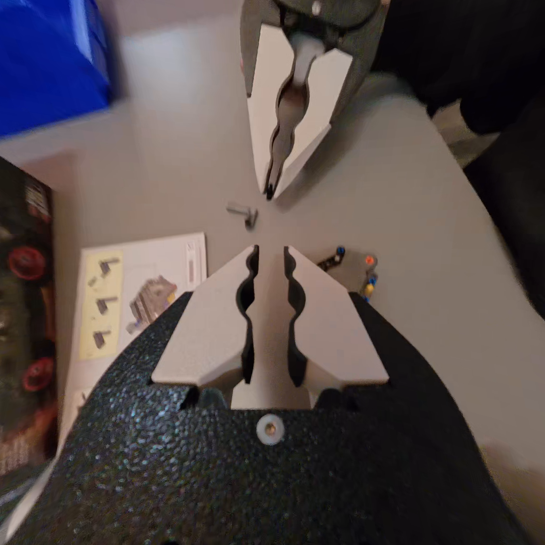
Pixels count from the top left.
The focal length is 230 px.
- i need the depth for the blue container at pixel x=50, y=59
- Approximately 221 mm.
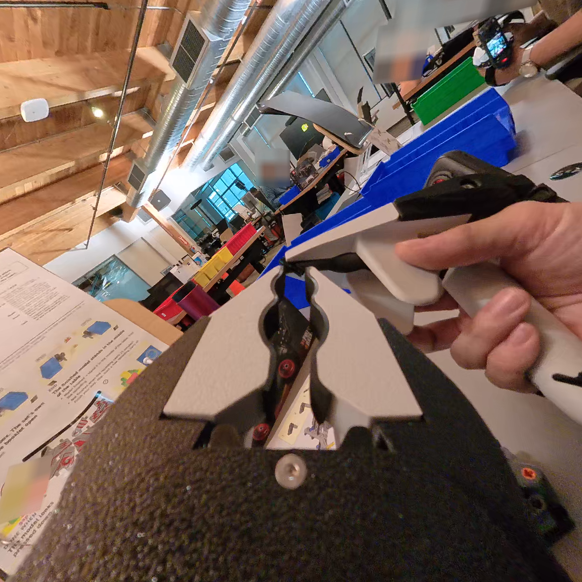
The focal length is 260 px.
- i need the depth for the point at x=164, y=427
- Approximately 61 mm.
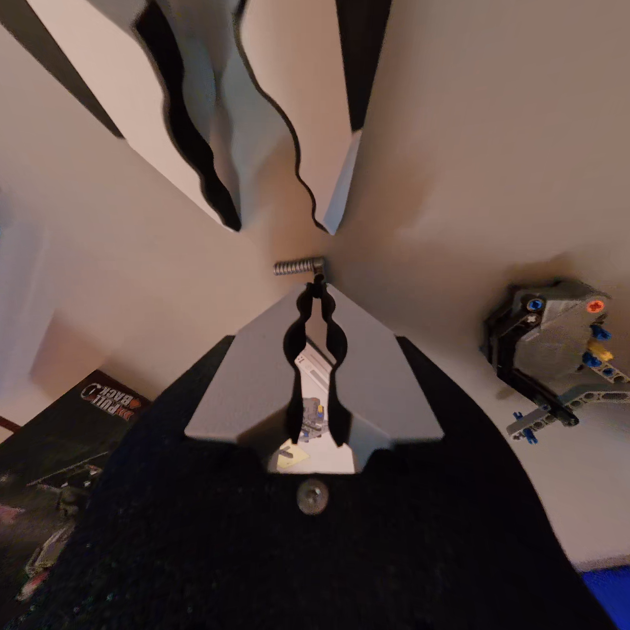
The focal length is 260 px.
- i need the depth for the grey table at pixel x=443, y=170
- Approximately 136 mm.
